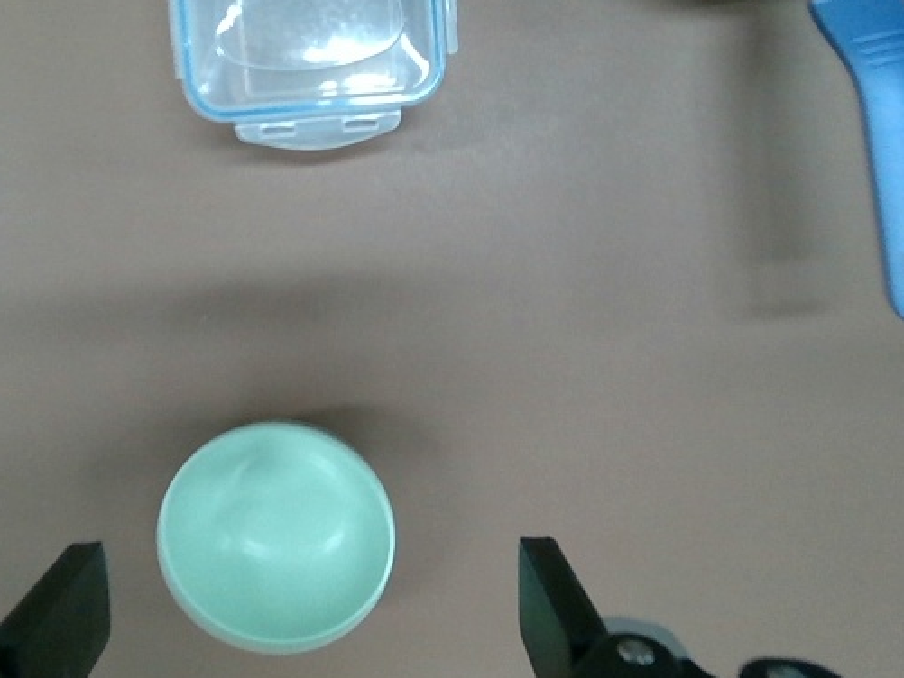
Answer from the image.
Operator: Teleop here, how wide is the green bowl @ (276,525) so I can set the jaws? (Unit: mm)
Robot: The green bowl @ (276,525): about 134 mm.
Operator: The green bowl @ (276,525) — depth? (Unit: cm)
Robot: It's 43.4 cm away.
